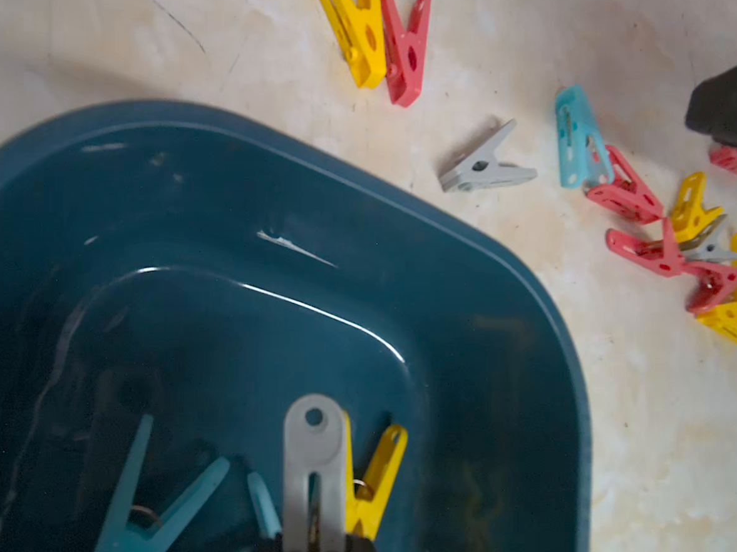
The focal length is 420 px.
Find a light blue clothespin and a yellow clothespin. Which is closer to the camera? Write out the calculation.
Light blue clothespin: at (586, 168), depth ≈ 23.4 cm
Yellow clothespin: at (356, 22), depth ≈ 17.8 cm
Depths: 17.8 < 23.4
Closer: yellow clothespin
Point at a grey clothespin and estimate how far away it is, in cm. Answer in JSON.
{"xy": [481, 171], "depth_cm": 19.8}
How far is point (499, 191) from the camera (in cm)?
21.7
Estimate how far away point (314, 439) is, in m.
0.081
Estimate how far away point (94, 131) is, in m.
0.079
